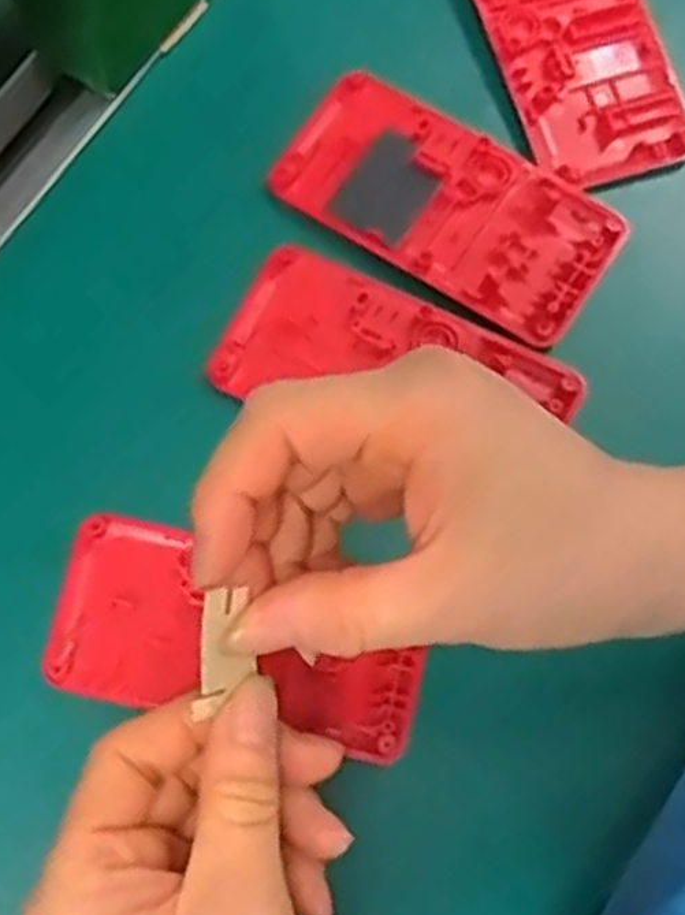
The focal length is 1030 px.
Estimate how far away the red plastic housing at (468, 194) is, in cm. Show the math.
Edge pixels: (305, 121), (595, 289)
Physical size: about 12.4 cm
Apparent size = sqrt((595 - 305)^2 + (289 - 121)^2) = 335 px
Depth = focal length * physical size / apparent size = 1030 * 12.4 / 335 = 38.1 cm
